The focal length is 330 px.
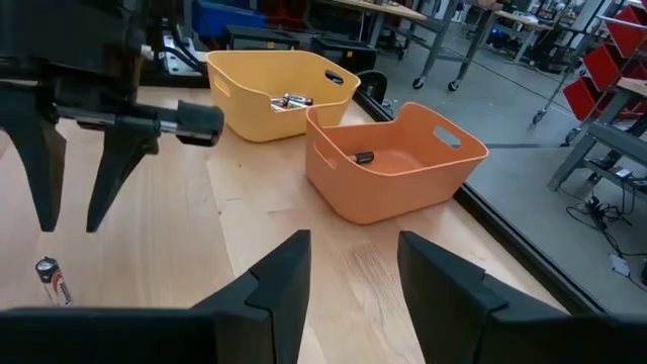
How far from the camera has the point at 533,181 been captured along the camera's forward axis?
98.13 inches

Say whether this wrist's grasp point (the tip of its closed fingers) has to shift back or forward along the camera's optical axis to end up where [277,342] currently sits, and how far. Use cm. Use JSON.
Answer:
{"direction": "back", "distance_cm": 4.6}

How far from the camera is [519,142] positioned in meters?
3.068

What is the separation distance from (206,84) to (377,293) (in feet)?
1.416

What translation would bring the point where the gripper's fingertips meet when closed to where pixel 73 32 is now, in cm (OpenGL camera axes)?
(-14.1, 9.6, -5.9)

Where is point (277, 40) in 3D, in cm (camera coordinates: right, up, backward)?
(-30.9, 91.4, -209.6)

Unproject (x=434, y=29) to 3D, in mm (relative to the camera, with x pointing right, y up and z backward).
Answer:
(1066, 1519, -3224)

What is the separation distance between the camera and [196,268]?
0.268 metres

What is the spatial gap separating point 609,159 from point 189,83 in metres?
3.020

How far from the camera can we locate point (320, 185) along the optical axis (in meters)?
0.368

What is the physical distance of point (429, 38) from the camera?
3.884 metres

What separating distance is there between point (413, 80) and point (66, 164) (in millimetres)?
3833

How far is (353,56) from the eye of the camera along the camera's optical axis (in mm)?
2419

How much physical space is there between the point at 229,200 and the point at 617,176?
2.955m

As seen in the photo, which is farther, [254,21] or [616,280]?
[254,21]

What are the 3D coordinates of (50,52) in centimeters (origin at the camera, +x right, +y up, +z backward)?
(-14.0, 6.7, -16.6)

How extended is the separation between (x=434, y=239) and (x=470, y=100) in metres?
3.825

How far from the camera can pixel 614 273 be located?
5.916ft

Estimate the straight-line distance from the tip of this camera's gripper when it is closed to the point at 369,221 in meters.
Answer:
0.250

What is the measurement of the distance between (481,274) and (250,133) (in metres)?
0.392

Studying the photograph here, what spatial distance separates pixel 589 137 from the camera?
89.92 inches

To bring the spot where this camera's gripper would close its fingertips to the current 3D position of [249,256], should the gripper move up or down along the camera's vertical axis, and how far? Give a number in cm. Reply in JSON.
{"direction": "down", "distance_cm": 4.5}

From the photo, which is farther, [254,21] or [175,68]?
[254,21]

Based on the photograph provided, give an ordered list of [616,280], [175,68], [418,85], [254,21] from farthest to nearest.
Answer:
[418,85], [254,21], [616,280], [175,68]

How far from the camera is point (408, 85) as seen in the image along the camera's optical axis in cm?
364.6

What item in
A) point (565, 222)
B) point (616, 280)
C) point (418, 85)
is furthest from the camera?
point (418, 85)

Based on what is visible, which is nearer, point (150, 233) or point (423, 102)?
point (150, 233)
